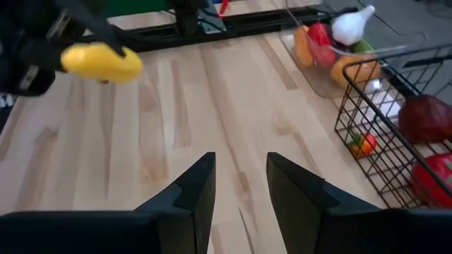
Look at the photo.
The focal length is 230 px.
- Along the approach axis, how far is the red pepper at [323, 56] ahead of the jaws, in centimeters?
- roughly 34.8 centimeters
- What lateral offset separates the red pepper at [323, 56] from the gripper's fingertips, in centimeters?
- 17.4 centimeters right
